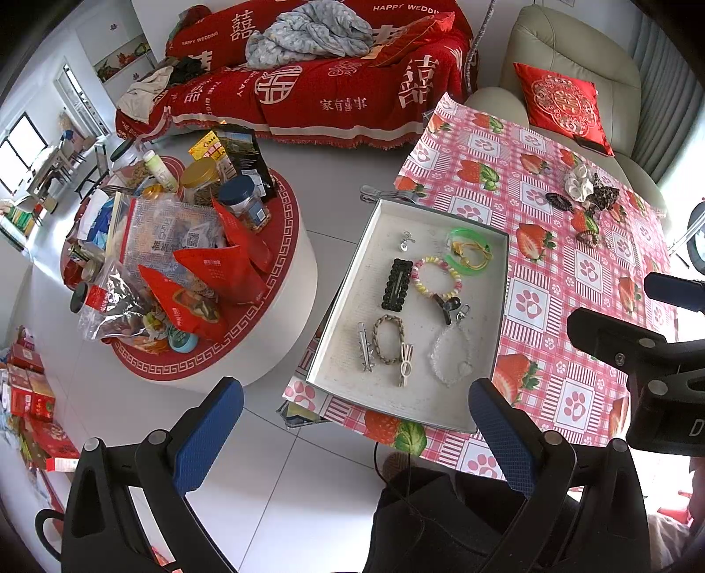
| the point at column 322, row 192 z-depth | 116.9cm |
| camera range to the point at column 273, row 268 | 63.6cm |
| more distant of the point at column 285, row 468 / the point at column 348, row 171 | The point at column 348, row 171 |
| estimated 3D distance, the point at column 516, row 140 to the point at column 285, row 468 | 119.5cm |
